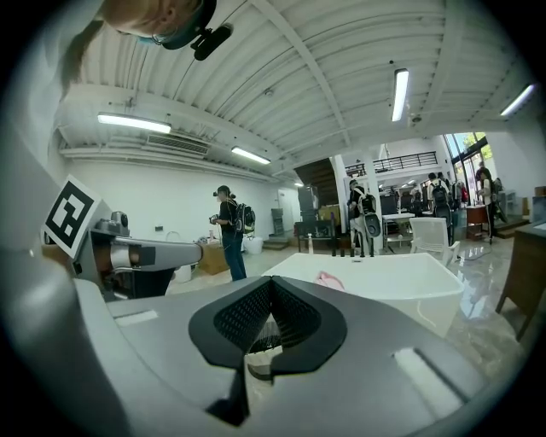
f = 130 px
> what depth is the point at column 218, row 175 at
11.6 feet.
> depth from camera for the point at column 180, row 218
8.6 feet.
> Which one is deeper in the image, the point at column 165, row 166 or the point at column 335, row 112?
The point at column 165, row 166.
